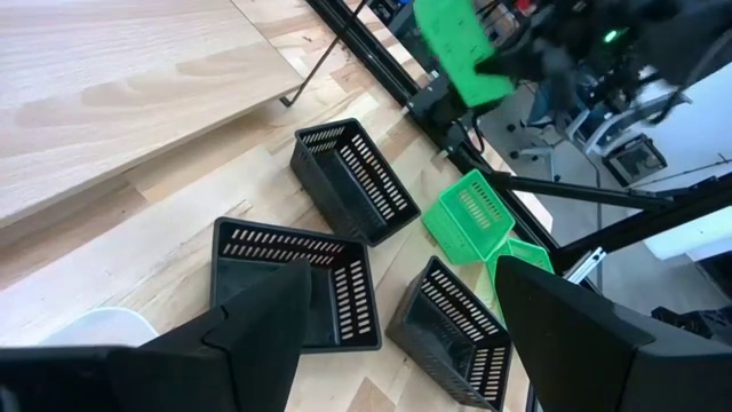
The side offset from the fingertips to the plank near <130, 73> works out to two hundred twenty-seven millimetres left.
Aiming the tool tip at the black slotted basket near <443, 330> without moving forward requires eighty-five millimetres right and two hundred fifty-six millimetres down.
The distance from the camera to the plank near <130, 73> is three hundred thirty-two millimetres.
